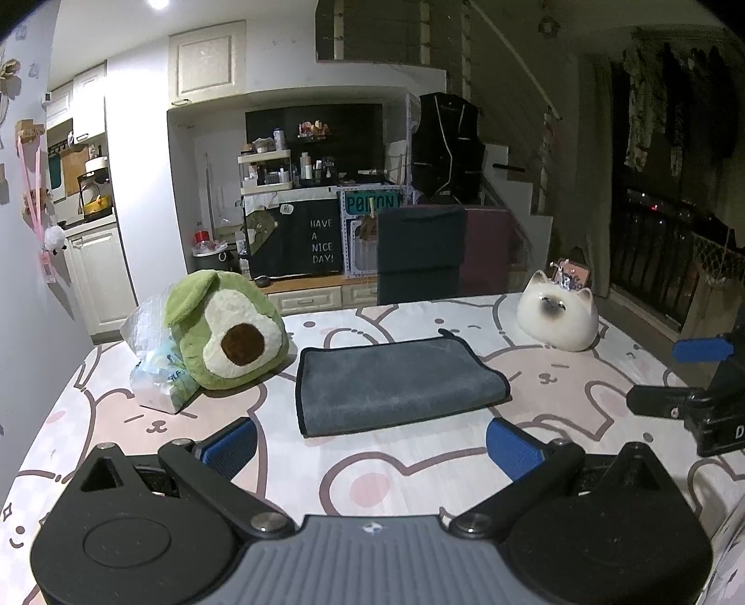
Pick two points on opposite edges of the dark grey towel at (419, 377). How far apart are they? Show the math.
True size ≈ 29.7 cm
Opposite edges: (296, 395), (488, 368)
Size in pixels = √((488 − 296)² + (395 − 368)²) = 194 px
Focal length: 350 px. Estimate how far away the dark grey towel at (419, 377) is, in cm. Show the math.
Depth = focal length × true size / size in pixels = 350 × 29.7 / 194 = 53.6 cm
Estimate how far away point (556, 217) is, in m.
2.693
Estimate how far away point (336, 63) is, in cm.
150.9
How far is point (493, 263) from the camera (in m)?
2.137
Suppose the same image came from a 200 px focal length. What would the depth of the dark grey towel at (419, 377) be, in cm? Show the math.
Depth = focal length × true size / size in pixels = 200 × 29.7 / 194 = 30.6 cm
